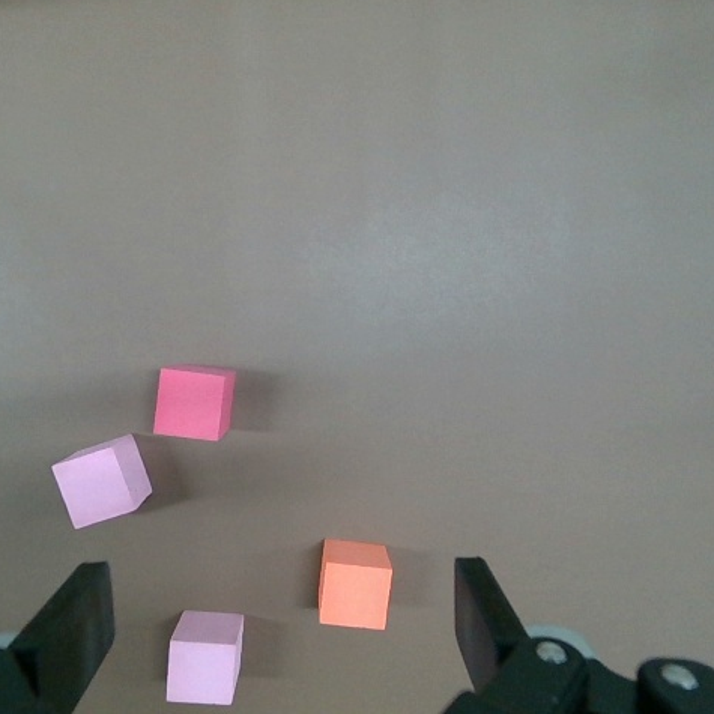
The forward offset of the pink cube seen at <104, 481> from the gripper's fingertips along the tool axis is 356 mm.
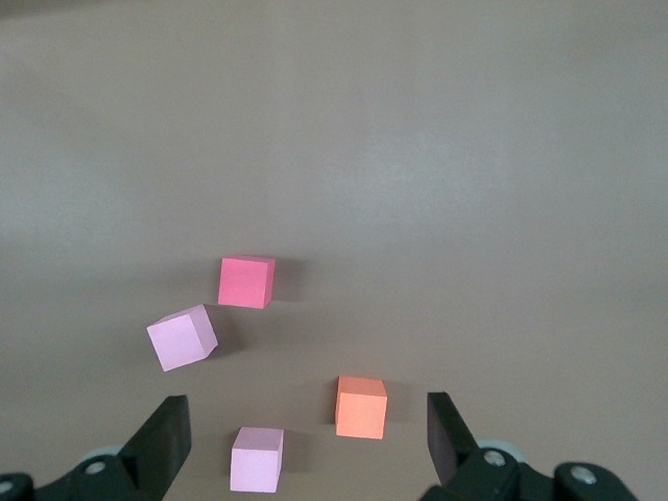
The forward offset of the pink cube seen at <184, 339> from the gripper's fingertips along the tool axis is 350 mm.
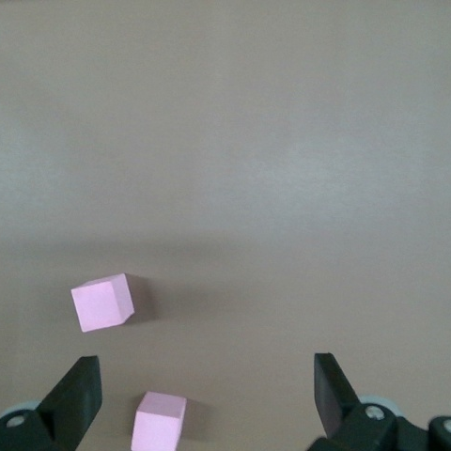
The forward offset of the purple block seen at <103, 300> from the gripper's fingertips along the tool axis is 334 mm.
